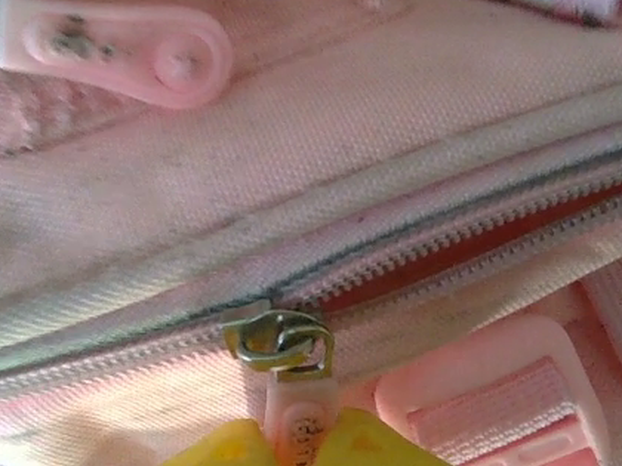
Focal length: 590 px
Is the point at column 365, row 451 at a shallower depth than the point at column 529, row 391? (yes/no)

Yes.

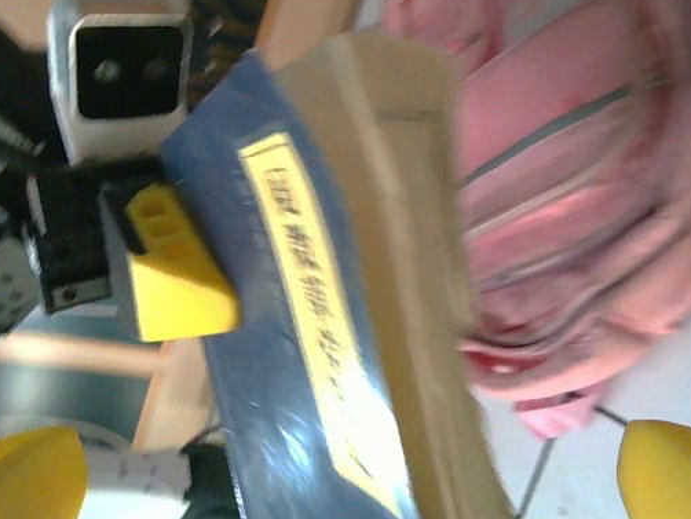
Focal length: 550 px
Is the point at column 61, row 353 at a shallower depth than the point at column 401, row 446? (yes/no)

No.

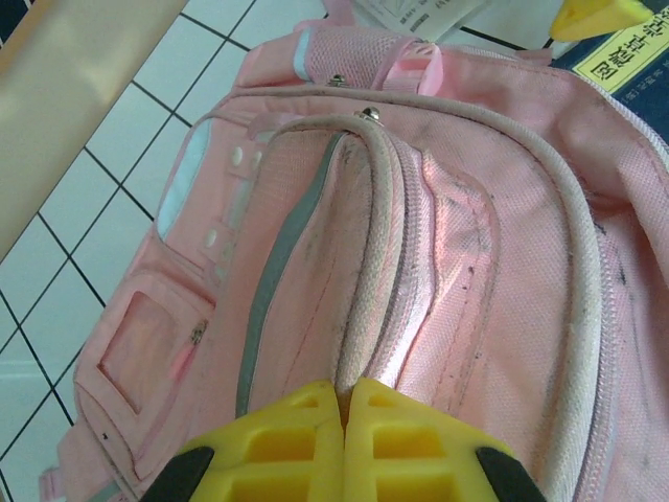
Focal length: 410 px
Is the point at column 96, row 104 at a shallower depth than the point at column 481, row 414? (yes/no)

No.

